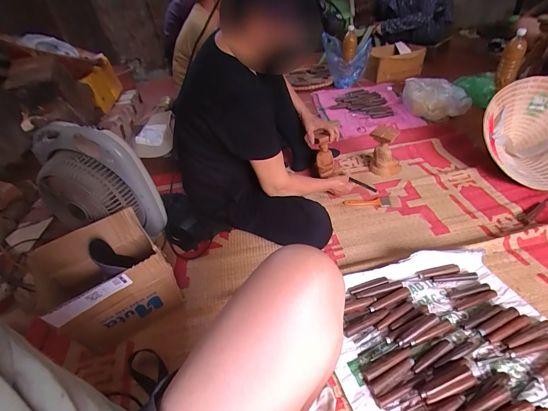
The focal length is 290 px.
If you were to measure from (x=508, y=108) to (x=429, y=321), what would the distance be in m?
0.930

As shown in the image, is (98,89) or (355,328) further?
(98,89)

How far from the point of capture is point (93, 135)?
69.4cm

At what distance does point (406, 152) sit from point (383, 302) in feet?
2.396

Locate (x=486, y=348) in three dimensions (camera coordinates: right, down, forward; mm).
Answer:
(445, 300, 604)

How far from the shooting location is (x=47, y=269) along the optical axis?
657 mm

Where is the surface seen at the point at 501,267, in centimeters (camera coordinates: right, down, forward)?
(59.7, 16.3, 75.7)

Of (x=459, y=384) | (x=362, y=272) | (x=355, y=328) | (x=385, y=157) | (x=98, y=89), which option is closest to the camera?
(x=459, y=384)

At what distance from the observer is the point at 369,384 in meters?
0.571

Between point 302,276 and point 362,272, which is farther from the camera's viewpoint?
point 362,272

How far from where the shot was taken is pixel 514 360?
0.583 metres

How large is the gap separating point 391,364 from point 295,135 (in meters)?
0.838

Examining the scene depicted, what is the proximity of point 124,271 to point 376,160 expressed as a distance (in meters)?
0.906

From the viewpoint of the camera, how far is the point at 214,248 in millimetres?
897

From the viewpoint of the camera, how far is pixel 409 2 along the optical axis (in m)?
1.907

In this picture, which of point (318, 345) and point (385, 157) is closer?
point (318, 345)

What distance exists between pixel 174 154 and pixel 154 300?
24.91 inches

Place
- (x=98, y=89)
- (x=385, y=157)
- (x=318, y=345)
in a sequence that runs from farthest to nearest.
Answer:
(x=98, y=89) → (x=385, y=157) → (x=318, y=345)

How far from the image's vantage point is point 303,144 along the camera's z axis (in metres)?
1.177

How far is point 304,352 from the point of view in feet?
1.019

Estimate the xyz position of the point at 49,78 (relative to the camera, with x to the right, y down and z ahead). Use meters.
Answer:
(-0.863, -0.488, 1.113)

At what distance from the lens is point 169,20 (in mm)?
1660

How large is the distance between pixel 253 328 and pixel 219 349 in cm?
4.6
